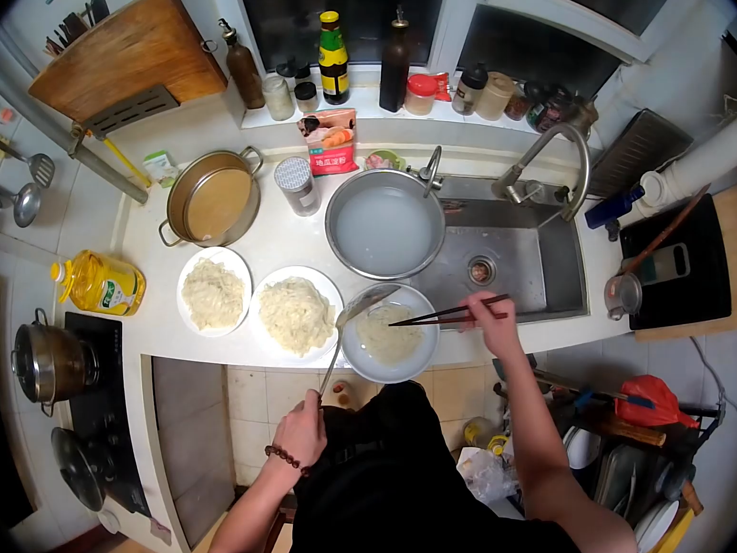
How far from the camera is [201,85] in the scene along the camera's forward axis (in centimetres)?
38.3

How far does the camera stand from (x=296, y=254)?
2.464 ft

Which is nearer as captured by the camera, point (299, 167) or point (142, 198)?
point (299, 167)

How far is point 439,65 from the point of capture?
0.602 m

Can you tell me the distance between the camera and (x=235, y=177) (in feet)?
2.588

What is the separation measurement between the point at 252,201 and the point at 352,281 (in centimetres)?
35.0

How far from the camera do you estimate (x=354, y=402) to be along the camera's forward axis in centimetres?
137.7

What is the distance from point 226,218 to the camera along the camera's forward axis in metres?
0.785

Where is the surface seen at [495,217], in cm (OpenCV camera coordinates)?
(46.2, -21.3, 98.8)

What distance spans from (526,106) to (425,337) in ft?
2.208

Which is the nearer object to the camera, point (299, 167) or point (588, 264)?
point (299, 167)

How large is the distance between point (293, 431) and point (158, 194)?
0.876 meters

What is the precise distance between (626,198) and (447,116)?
0.577 meters

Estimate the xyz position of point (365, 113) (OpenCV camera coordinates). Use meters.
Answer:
(-0.010, -0.410, 0.659)

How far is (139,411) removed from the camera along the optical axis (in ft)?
2.149

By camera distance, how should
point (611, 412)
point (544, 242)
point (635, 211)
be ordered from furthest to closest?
point (544, 242)
point (635, 211)
point (611, 412)

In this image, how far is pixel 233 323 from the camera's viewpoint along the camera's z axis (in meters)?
0.687

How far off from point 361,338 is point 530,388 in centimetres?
41.7

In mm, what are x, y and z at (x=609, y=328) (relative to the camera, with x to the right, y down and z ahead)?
(785, 174, 707)

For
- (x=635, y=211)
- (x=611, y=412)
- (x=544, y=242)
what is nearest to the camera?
(x=611, y=412)

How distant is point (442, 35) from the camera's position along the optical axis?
1.681 ft

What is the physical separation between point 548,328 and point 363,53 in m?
0.993
